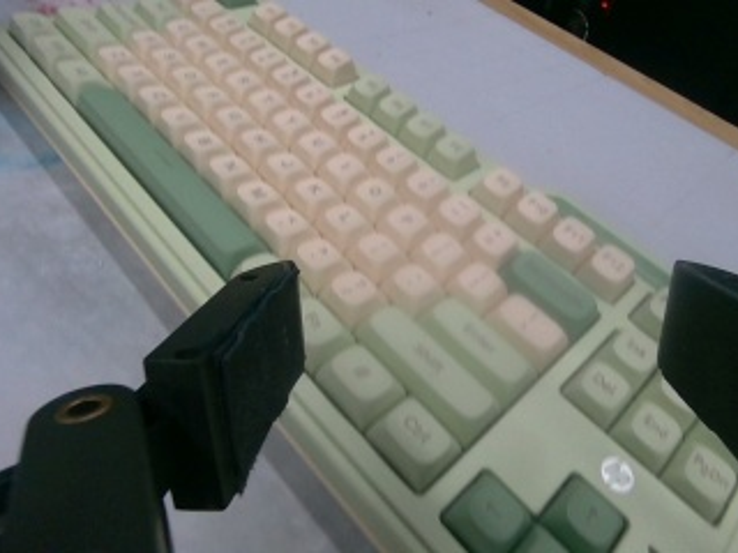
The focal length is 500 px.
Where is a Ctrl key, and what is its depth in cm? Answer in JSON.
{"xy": [413, 443], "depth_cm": 13.7}
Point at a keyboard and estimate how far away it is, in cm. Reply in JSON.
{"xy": [487, 422], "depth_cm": 15.0}
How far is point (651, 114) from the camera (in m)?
0.385
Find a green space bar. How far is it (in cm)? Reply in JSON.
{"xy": [206, 220], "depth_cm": 17.5}
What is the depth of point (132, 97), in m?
0.216
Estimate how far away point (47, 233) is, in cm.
19.0
